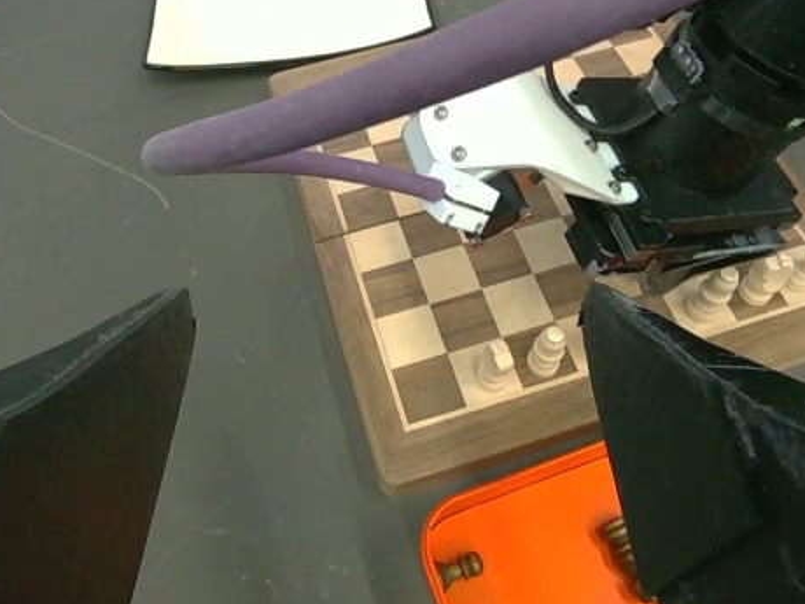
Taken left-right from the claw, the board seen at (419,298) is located 2 centimetres right.
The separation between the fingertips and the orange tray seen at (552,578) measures 24 centimetres.
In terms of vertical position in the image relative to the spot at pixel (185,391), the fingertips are further up.
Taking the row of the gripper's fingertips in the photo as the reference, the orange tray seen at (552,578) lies below it.
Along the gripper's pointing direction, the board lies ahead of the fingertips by 13 centimetres.
